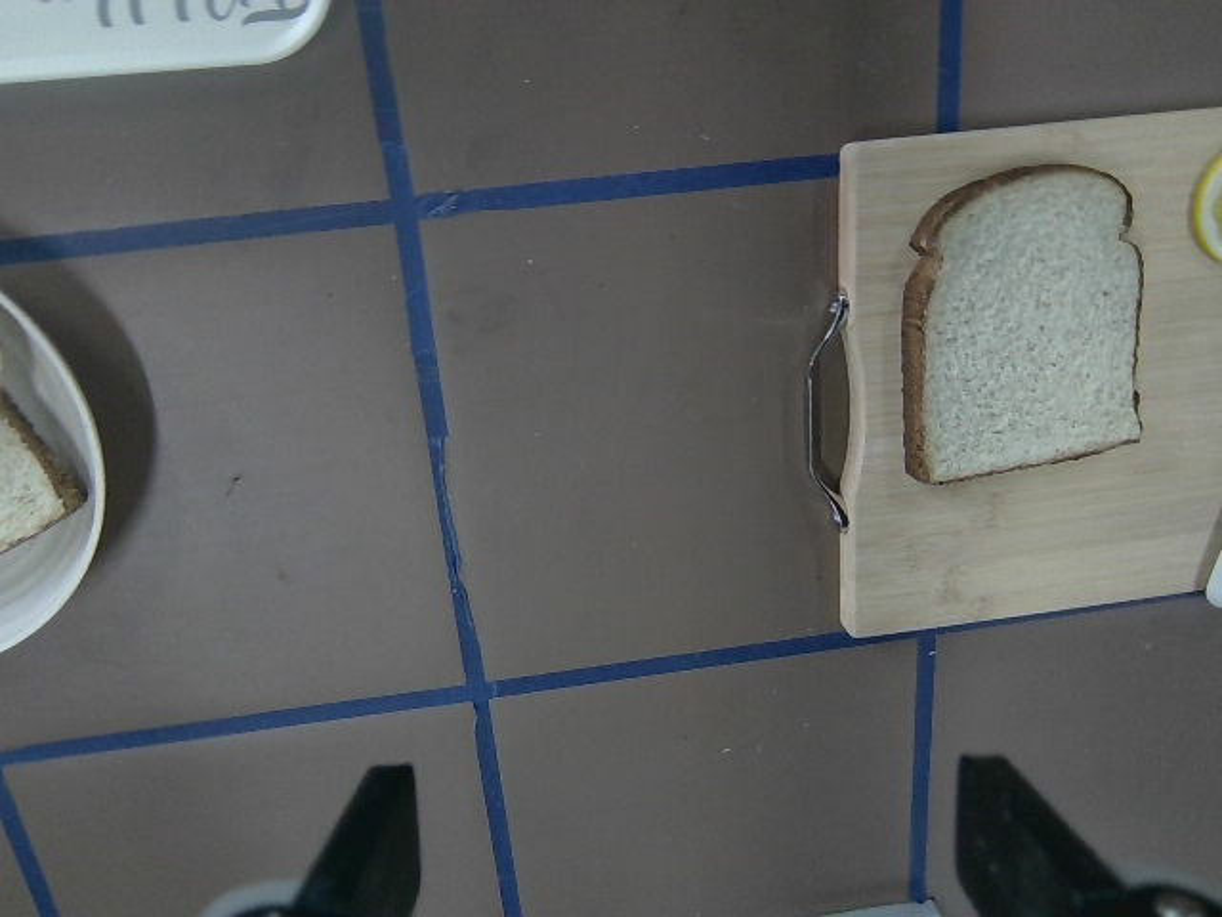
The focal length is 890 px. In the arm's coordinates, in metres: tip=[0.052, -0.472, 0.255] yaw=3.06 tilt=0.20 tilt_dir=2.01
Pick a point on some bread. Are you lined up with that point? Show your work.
Bread: at (1024, 285)
Spot straight below the gripper: (582, 425)
Gap right in the image ≈ 0.192 m
Gap up in the image ≈ 0.061 m
Image right, in the arm's axes = (cos(yaw), sin(yaw)) = (cos(3.06), sin(3.06)) = (-0.997, 0.082)
Image up, in the arm's axes = (-sin(yaw), cos(yaw)) = (-0.082, -0.997)
Move = gap right · image right + gap up · image up = 0.192 · (-0.997, 0.082) + 0.061 · (-0.082, -0.997) = (-0.196, -0.045) m
New position = tip + move = (0.052, -0.472) + (-0.196, -0.045) = (-0.144, -0.517) m
Distance to move = √((-0.196)² + (-0.045)²) = 0.201 m
Lined up (within 0.02 m)? 0.201 ≥ 0.02, so no
